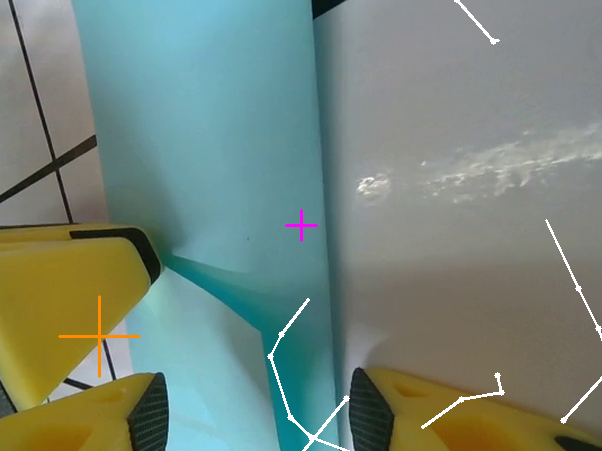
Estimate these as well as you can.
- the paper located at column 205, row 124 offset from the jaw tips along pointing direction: 4 centimeters
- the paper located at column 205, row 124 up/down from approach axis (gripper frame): up 5 centimeters
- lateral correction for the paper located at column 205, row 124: left
